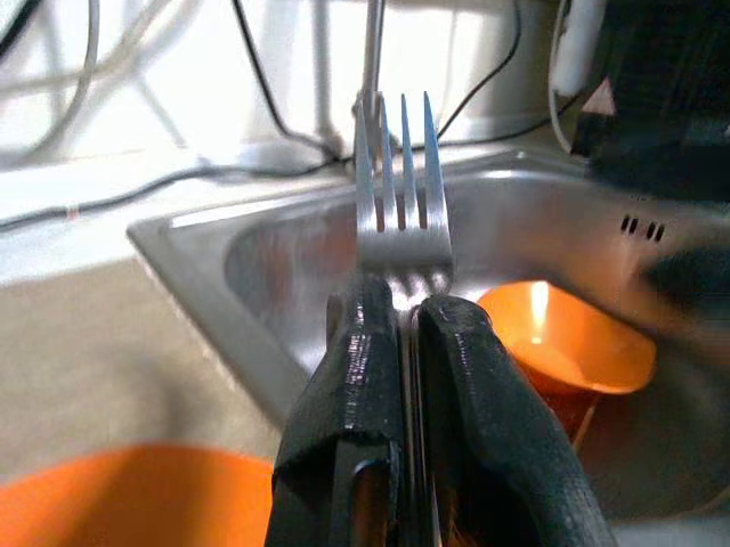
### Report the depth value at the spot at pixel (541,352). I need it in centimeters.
55.2 cm

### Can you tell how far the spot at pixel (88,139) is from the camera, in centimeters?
40.7 cm

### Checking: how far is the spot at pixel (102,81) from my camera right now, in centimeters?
39.2 cm

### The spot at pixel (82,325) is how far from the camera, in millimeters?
265 mm

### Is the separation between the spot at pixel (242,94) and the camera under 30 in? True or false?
true

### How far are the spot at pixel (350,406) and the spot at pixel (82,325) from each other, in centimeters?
25.8 cm

